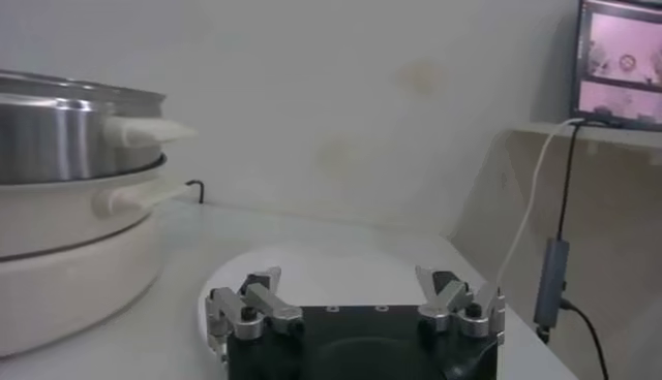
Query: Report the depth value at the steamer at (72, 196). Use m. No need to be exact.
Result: 0.27
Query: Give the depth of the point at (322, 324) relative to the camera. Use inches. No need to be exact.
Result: 6
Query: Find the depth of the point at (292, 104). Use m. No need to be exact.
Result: 0.69
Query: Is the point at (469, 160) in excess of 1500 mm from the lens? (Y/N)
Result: N
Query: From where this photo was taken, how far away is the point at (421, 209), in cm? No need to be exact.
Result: 76
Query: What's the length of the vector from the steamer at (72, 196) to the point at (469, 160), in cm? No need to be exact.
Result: 70
